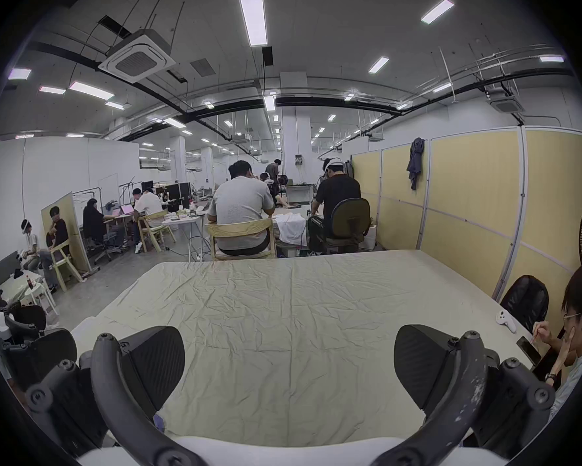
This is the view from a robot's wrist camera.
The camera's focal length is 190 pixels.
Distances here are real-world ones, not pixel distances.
pixel (244, 347)–pixel (371, 126) distance: 9.84 meters
depth to pixel (371, 126): 7.57 meters
farther from lens, pixel (373, 197) or pixel (191, 151): pixel (191, 151)
pixel (178, 89) camera range: 4.83 meters
